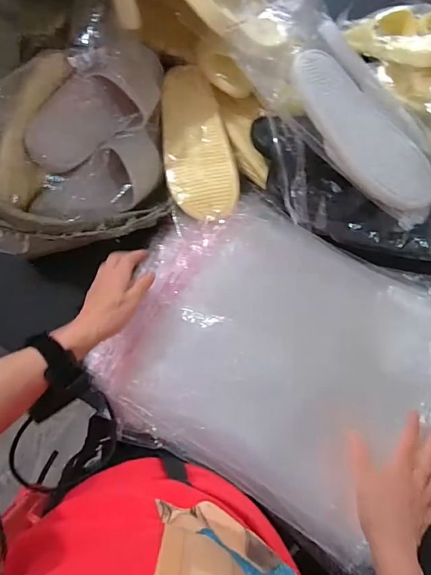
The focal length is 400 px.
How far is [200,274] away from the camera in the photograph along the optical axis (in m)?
0.576

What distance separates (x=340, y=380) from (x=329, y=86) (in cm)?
40.1

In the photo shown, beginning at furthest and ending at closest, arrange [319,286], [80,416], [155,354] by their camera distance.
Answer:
[80,416] → [319,286] → [155,354]

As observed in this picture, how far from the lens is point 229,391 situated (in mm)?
555

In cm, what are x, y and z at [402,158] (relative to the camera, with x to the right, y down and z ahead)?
(25.6, -18.0, 54.6)

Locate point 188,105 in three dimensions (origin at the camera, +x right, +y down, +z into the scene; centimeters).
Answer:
(-4.3, -29.1, 60.4)

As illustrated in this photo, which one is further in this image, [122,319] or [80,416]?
[80,416]

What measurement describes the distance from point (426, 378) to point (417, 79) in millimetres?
454

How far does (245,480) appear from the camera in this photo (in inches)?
20.29

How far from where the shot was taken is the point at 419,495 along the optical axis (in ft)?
1.539

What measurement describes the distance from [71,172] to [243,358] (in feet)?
1.157

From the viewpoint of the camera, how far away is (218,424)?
0.540 metres

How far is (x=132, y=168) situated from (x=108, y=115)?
0.273 ft

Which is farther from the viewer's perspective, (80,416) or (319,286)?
(80,416)

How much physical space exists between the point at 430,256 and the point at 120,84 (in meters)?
0.527

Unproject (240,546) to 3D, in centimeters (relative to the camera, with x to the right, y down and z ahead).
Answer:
(1.7, 18.5, 31.5)

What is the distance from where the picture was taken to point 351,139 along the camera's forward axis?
1.782ft

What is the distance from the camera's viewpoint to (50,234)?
50.1 cm

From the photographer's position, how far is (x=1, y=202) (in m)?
0.435

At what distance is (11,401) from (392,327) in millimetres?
475

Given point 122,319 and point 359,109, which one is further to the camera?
point 359,109

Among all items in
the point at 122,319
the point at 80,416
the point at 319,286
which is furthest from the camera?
the point at 80,416

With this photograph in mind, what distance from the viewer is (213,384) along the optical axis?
0.551 meters
